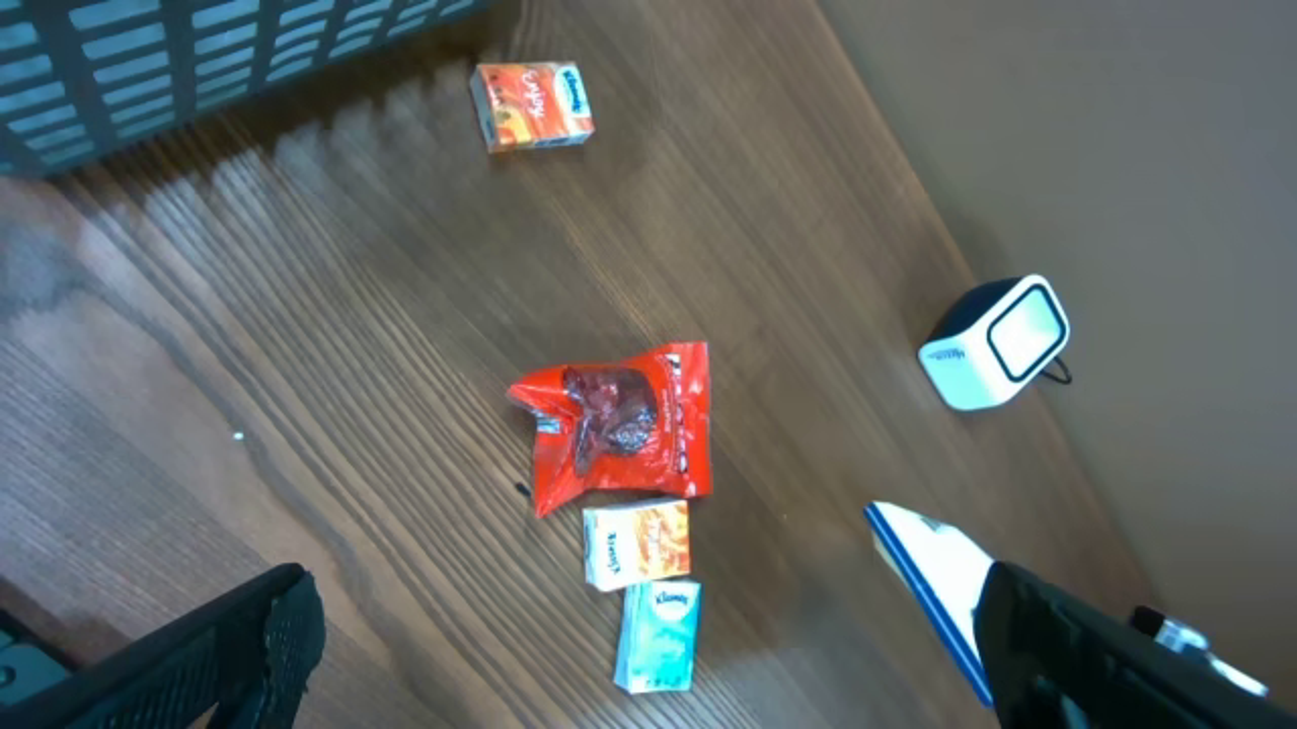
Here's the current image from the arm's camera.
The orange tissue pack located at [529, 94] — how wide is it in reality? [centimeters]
7.5
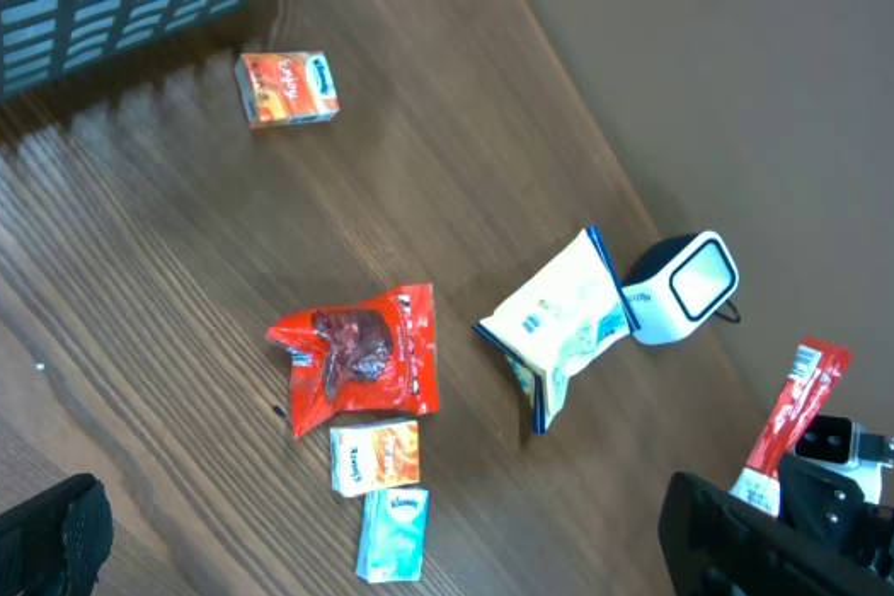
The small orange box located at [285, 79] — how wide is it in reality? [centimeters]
7.5
